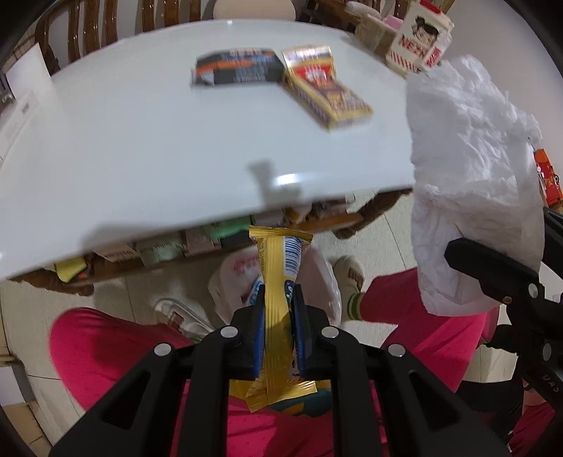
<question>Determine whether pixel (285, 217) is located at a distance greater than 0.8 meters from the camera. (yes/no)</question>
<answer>No</answer>
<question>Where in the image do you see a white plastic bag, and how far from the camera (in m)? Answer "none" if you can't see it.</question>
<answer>(239, 277), 0.506 meters</answer>
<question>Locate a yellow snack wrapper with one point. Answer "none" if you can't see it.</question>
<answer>(281, 267)</answer>
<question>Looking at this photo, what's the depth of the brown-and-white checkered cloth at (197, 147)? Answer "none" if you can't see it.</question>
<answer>none</answer>
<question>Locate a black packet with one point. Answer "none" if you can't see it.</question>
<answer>(239, 70)</answer>
